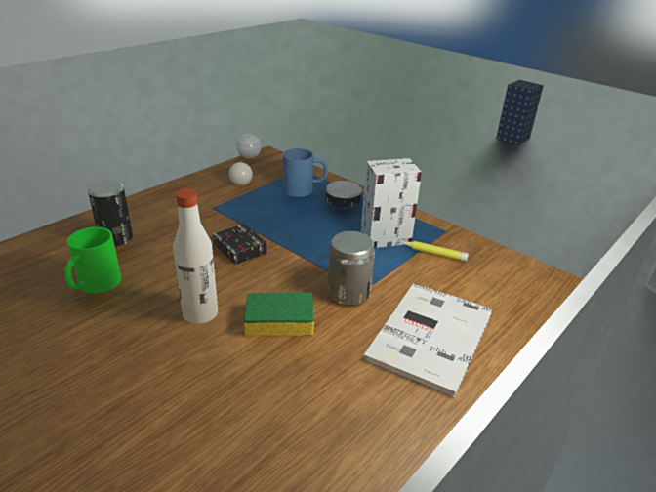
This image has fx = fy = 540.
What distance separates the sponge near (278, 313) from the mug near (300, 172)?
0.473 metres.

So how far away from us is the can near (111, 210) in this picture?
1.040 metres.

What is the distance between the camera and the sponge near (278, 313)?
0.883 metres.

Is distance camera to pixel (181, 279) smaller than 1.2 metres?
Yes.

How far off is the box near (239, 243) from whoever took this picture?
1.066 metres.

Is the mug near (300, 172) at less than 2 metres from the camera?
Yes.

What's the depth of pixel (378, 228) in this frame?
1.095 metres.

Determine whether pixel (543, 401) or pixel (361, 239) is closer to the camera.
Pixel (543, 401).

